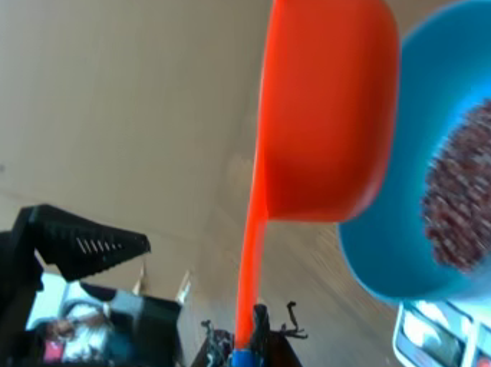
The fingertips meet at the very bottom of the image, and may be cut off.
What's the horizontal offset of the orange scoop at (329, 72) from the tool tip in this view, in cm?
1.5 centimeters right
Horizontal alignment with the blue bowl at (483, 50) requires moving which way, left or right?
Right
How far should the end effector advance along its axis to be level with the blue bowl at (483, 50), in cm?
Around 20.9 centimeters
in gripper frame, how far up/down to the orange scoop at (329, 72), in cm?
5.1 centimeters up
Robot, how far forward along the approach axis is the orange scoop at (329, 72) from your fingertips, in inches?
Around 1.2 inches
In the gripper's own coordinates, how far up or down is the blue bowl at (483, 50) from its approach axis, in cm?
3.0 centimeters up
